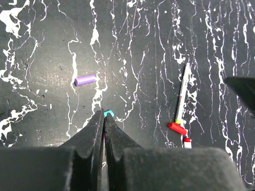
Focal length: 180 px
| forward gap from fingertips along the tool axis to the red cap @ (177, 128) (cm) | 9.4 |
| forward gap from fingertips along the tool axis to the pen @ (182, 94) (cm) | 15.2 |
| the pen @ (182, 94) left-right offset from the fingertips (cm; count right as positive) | 15.7 |
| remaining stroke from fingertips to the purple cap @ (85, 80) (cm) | 11.5 |
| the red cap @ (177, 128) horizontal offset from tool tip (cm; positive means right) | 14.2 |
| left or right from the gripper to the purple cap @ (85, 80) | left |
